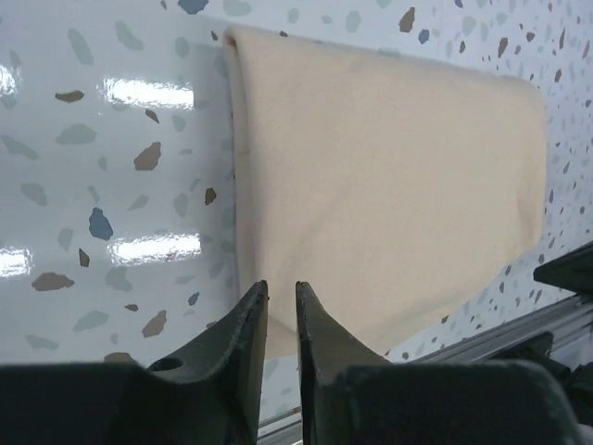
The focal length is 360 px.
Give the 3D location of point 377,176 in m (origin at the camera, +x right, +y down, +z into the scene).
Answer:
(0.053, -0.034, 0.254)

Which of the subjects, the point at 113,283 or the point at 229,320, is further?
the point at 113,283

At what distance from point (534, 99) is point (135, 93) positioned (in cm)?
34.6

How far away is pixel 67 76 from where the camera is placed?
20.3 cm

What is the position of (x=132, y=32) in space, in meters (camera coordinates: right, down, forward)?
(-0.103, -0.116, 0.216)

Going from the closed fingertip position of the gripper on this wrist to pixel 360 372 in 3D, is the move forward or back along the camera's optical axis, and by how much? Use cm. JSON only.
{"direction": "back", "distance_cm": 11.5}

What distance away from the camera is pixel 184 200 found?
0.831ft

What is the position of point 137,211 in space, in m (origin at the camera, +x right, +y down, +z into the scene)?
(-0.109, -0.009, 0.238)

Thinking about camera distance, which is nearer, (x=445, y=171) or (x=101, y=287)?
(x=101, y=287)

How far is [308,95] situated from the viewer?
0.729 feet

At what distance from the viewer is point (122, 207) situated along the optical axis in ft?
0.763

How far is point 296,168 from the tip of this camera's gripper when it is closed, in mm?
92

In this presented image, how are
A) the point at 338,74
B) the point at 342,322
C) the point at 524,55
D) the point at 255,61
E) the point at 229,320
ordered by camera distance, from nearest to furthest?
the point at 229,320, the point at 255,61, the point at 338,74, the point at 342,322, the point at 524,55

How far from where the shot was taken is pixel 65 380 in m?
0.032

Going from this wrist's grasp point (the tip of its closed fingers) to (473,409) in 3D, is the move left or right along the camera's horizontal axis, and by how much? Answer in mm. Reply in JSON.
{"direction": "right", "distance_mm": 23}

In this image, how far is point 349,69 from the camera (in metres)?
0.236

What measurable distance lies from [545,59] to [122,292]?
55.2cm

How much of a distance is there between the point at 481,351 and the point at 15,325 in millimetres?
549

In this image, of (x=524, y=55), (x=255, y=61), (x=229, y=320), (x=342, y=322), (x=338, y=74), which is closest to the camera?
(x=229, y=320)

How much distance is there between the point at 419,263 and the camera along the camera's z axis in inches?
11.67

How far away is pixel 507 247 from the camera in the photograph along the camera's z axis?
36.6cm

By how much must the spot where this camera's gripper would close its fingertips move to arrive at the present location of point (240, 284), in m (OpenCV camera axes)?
(-0.039, 0.020, 0.129)

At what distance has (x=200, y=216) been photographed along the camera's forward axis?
0.857 ft

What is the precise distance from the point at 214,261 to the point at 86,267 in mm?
84

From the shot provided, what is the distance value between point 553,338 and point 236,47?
0.728 meters

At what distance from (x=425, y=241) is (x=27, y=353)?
0.288 meters

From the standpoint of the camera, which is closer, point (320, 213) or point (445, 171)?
point (320, 213)
